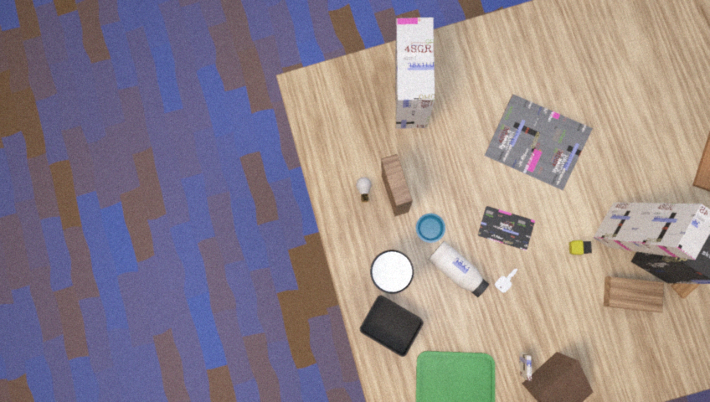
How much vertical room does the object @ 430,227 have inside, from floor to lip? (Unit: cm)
0.8
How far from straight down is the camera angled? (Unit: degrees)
8
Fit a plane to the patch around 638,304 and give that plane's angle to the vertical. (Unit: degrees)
90
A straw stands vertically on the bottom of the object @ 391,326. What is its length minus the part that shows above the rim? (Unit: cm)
4.2
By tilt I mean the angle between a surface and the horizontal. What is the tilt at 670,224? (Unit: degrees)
75
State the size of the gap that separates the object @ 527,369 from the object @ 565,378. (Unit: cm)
0.7
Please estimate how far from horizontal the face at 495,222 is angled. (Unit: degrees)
0
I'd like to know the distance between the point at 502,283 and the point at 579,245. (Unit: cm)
14.0
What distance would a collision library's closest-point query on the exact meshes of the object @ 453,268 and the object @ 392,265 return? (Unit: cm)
3.1
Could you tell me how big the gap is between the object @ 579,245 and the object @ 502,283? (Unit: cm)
9.0
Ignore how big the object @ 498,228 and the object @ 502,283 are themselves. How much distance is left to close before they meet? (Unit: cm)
3.4
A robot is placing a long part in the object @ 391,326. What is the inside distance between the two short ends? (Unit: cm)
8.1
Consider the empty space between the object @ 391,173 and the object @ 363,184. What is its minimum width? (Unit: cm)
2.1
